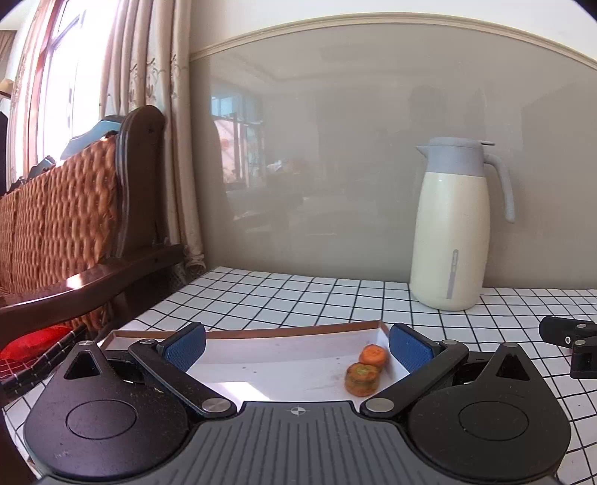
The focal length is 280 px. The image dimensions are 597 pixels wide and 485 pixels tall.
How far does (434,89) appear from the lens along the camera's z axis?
42.1cm

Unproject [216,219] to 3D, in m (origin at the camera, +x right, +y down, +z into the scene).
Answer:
(-0.198, -0.095, 0.654)

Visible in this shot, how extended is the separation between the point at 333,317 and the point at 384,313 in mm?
82

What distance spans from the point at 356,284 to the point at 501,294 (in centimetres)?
29.7

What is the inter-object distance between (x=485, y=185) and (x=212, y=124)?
586mm

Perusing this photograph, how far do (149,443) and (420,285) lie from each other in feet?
1.474

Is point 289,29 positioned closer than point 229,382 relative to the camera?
No

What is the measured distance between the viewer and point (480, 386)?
6.0 centimetres

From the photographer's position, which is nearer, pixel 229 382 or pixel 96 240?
pixel 229 382

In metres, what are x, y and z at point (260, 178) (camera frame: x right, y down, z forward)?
(-0.083, -0.175, 0.589)

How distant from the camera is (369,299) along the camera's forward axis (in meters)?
0.467

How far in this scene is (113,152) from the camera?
0.491 m

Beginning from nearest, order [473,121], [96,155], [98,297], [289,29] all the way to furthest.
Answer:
[98,297]
[473,121]
[289,29]
[96,155]

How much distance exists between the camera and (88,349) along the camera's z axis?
74mm

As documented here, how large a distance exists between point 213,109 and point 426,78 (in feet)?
1.569

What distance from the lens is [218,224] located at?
2.153ft

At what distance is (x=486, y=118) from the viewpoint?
401 millimetres

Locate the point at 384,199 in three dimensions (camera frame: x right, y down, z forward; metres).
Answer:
(0.168, -0.115, 0.520)

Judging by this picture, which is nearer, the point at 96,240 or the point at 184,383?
the point at 184,383

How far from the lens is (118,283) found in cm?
42.9

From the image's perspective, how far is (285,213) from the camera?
1.950ft

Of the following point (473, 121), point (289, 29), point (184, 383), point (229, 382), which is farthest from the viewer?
point (289, 29)

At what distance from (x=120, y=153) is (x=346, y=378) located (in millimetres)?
596
